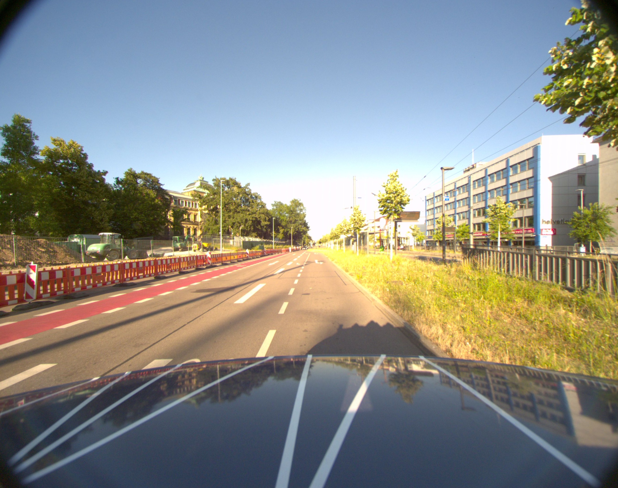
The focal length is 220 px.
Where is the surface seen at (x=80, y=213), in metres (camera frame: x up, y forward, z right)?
(5.29, 34.42, -36.45)

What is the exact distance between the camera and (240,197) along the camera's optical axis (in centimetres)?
7059

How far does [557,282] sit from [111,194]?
52.7m

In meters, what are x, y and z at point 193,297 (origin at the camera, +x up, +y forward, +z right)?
(-1.78, 7.54, -4.07)

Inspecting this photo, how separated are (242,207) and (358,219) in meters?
51.8

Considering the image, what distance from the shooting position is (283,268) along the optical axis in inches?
638

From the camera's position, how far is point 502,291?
555 centimetres

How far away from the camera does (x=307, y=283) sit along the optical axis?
9.31 metres

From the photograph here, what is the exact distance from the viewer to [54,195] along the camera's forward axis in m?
29.6

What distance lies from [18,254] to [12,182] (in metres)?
23.3

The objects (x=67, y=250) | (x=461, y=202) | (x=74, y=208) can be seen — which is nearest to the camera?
(x=67, y=250)

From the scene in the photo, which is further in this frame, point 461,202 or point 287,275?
point 461,202

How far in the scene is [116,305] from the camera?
6922 mm

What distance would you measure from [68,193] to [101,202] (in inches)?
151

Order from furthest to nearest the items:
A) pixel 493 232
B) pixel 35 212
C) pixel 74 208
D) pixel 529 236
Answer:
pixel 529 236 → pixel 493 232 → pixel 74 208 → pixel 35 212

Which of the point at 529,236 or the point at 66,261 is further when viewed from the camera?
the point at 529,236

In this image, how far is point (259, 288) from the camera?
28.2 ft

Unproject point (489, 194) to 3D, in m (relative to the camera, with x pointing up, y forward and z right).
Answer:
(10.94, 46.06, 38.10)

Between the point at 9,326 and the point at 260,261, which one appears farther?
the point at 260,261

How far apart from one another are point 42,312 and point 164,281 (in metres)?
5.11

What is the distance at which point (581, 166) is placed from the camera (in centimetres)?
3545

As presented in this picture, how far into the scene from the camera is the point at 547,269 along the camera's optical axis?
5390mm

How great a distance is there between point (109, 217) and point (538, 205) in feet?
232
